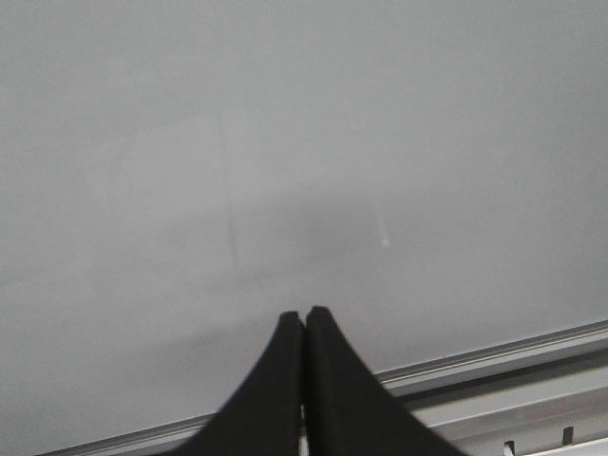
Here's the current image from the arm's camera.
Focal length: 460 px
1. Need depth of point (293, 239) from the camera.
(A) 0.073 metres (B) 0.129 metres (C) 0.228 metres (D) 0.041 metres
(C)
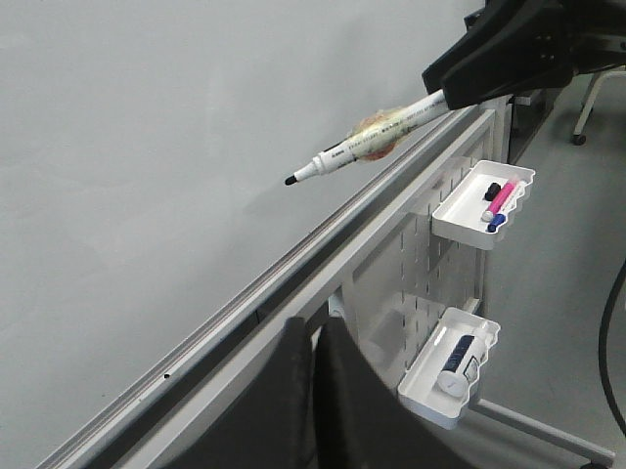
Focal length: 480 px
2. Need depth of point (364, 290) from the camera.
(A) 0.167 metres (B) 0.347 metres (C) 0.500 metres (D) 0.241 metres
(C)
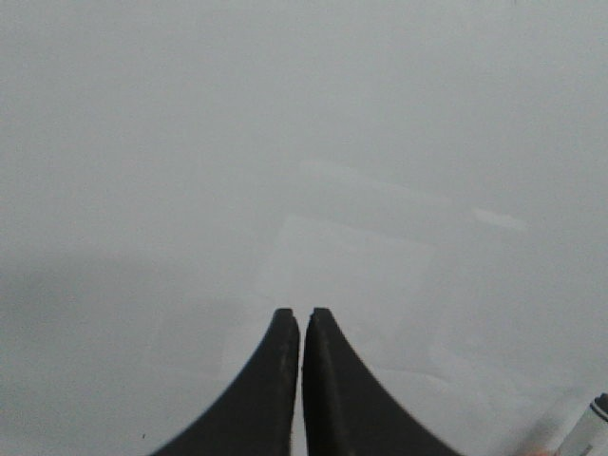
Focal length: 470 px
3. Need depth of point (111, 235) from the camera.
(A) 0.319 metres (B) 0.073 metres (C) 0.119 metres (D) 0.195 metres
(D)
